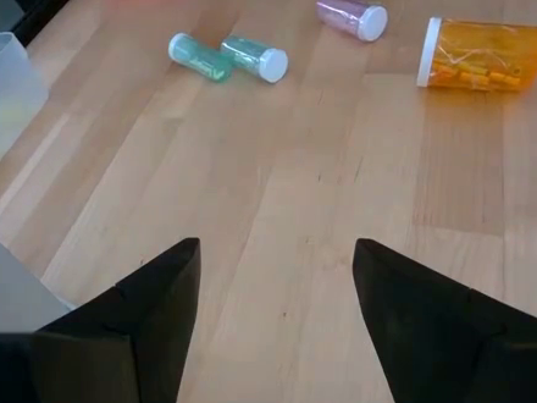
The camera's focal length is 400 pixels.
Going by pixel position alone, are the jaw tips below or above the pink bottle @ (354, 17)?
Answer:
In the shot, the jaw tips are below the pink bottle @ (354, 17).
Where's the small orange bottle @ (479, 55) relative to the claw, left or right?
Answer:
Easy: right.
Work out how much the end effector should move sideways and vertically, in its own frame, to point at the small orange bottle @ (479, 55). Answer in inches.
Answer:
Go 5.7 in right and 2.1 in up.
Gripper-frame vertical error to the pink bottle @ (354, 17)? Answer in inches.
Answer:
Move 3.3 in up.
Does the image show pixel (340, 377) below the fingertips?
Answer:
Yes.
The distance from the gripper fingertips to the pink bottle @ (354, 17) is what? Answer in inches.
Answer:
Something like 11.6 in.
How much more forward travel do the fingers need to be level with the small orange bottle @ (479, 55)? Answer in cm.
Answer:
Roughly 17.6 cm.
